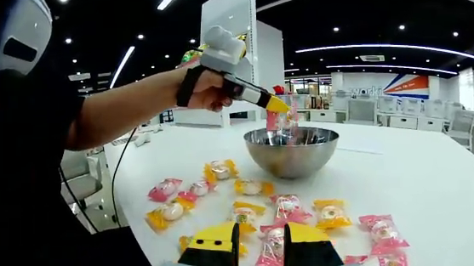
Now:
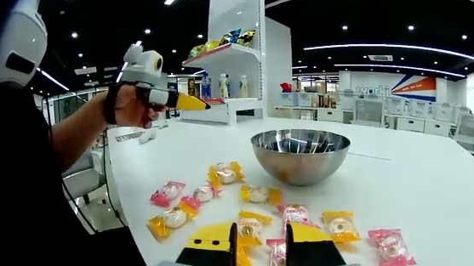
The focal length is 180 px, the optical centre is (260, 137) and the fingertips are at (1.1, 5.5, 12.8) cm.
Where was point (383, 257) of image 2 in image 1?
[375, 240]
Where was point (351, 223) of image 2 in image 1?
[342, 210]
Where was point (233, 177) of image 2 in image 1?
[227, 173]
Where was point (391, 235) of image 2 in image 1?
[382, 220]
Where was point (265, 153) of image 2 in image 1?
[257, 148]
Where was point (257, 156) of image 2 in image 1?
[249, 152]
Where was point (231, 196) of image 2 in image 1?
[225, 190]
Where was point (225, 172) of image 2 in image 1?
[219, 168]
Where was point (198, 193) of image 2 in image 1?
[194, 187]
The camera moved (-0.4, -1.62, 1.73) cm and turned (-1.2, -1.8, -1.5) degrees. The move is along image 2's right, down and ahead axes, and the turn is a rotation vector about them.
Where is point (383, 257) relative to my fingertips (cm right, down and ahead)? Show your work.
Match in image 1: (375, 240)
Lens distortion: too large to triangulate
Depth by eye ≈ 13.4 cm
Right of the camera ≈ 14.0 cm
Down from the camera ≈ 13.6 cm
Offset = (right, down, depth) − fingertips = (14.0, 13.6, 13.4) − (1.1, 5.5, 12.8) = (12.9, 8.1, 0.6) cm
Between the fingers? no
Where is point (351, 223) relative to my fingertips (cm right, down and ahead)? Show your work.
Match in image 1: (342, 210)
Lens distortion: too large to triangulate
Depth by eye ≈ 20.3 cm
Right of the camera ≈ 12.5 cm
Down from the camera ≈ 11.8 cm
Offset = (right, down, depth) − fingertips = (12.5, 11.8, 20.3) − (1.1, 5.5, 12.8) = (11.4, 6.3, 7.5) cm
Between the fingers? no
